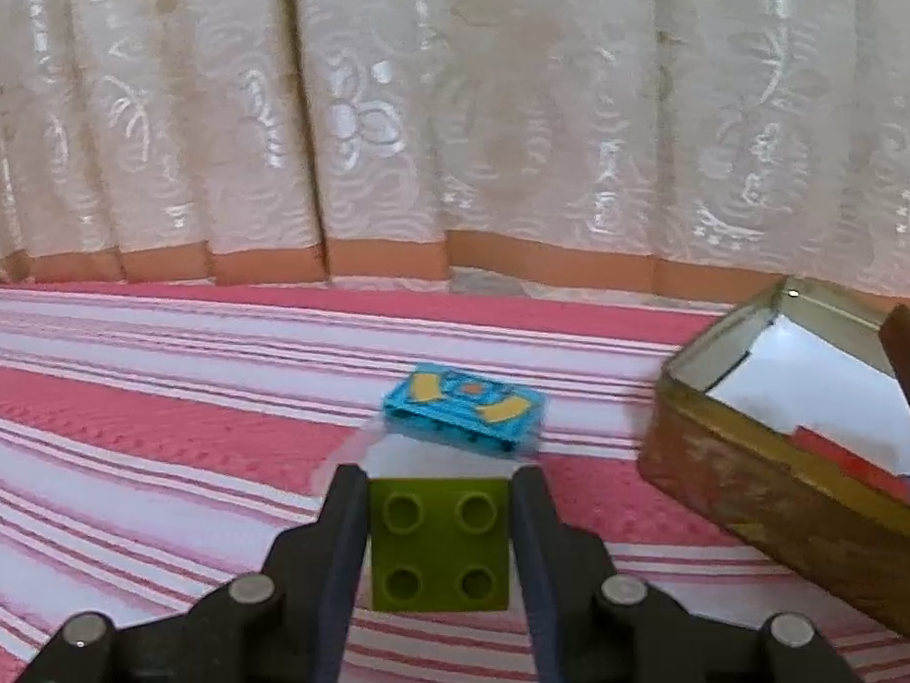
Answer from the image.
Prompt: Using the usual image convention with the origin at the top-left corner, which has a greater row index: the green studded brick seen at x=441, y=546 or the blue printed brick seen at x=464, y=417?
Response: the green studded brick

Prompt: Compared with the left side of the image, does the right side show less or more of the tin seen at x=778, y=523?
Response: more

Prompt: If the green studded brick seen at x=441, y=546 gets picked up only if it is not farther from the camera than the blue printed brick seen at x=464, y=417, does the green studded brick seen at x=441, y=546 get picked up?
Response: yes

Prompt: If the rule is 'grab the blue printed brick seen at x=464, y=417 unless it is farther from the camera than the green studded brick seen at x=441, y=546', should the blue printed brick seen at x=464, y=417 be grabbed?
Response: no

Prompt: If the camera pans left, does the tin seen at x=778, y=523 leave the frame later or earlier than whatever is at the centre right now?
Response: earlier

